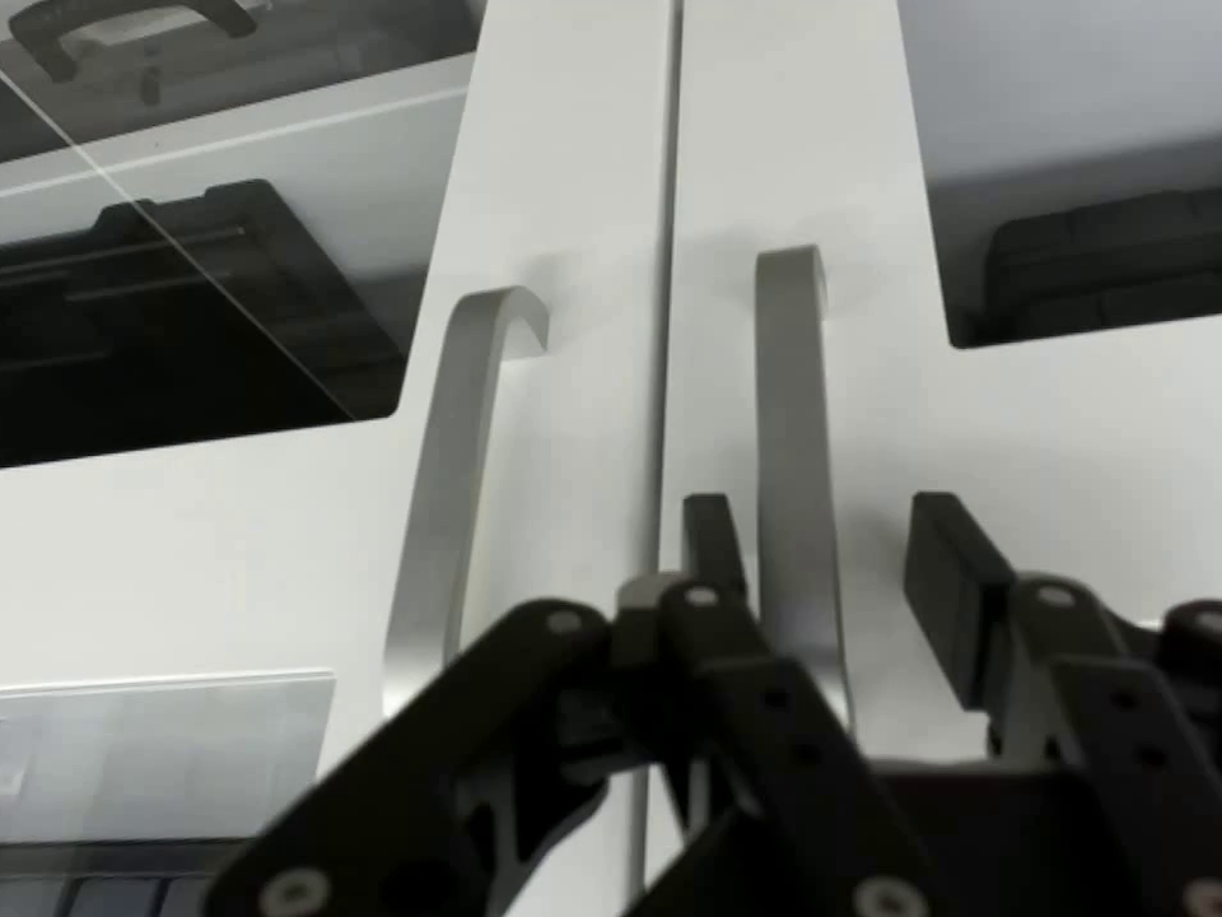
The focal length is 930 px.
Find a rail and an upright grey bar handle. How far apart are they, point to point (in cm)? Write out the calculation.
Rail: at (1213, 471), depth: about 16.7 cm
Upright grey bar handle: at (793, 408), depth: about 16.6 cm
Offset across the image: about 7.6 cm
Depth offset = 16.7 - 16.6 = 0.1 cm
Total distance = sqrt(offset across the image^2 + depth offset^2) = sqrt(7.6^2 + 0.1^2) = 7.6 cm
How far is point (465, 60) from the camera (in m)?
0.39
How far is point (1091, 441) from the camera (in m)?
0.17
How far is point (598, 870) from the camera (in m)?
0.16
